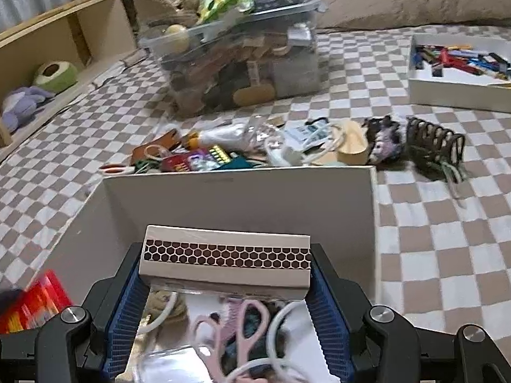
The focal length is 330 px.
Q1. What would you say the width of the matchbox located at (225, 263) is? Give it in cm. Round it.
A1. approximately 2 centimeters

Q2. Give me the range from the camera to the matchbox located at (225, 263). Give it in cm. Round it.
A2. approximately 11 centimeters

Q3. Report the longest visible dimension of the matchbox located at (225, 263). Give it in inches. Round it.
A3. approximately 2 inches

